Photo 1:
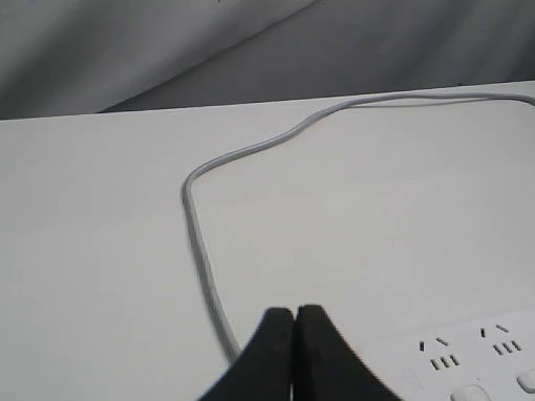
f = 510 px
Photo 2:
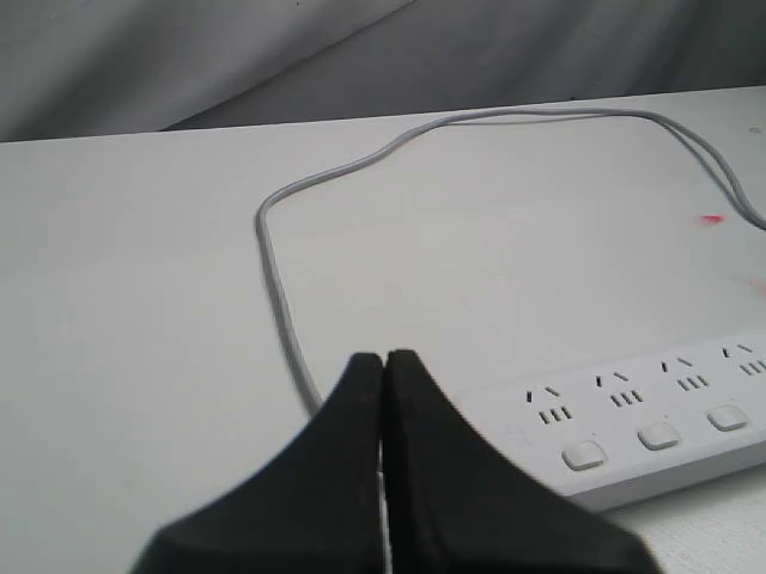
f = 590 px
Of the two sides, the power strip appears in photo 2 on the right.
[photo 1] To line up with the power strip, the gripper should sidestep right.
